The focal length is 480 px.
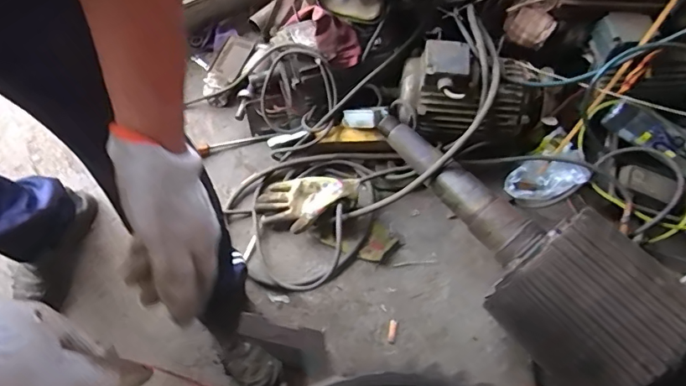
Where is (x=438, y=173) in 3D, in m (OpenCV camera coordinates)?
(0.172, -0.036, 0.883)

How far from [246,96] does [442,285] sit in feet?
1.898

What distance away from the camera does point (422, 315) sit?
90.6cm

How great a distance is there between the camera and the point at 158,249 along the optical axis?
332 mm

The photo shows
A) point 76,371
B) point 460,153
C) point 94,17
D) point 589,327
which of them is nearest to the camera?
point 76,371

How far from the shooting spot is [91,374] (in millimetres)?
280

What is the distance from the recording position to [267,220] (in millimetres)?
966

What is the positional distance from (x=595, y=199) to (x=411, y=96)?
41.0 centimetres

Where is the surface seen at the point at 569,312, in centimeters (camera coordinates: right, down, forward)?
(32.1, 17.0, 70.1)

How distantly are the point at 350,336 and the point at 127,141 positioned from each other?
0.659 meters

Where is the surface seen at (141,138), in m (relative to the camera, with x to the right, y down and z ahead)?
(-0.139, -0.038, 0.320)

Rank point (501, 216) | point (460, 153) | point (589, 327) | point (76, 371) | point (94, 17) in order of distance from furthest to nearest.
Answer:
point (460, 153) > point (501, 216) > point (589, 327) > point (94, 17) > point (76, 371)

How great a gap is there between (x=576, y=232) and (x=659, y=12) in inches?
19.21

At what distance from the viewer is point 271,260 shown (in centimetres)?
94.4

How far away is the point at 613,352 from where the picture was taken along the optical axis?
667 mm

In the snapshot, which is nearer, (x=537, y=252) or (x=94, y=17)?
(x=94, y=17)

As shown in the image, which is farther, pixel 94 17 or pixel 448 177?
pixel 448 177

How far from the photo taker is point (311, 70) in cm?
95.4

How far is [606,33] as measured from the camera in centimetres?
94.4

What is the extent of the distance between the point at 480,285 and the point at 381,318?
195 millimetres

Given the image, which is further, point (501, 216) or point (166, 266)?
point (501, 216)

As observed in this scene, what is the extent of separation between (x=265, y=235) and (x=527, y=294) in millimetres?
498

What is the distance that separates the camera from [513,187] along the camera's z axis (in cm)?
98.1
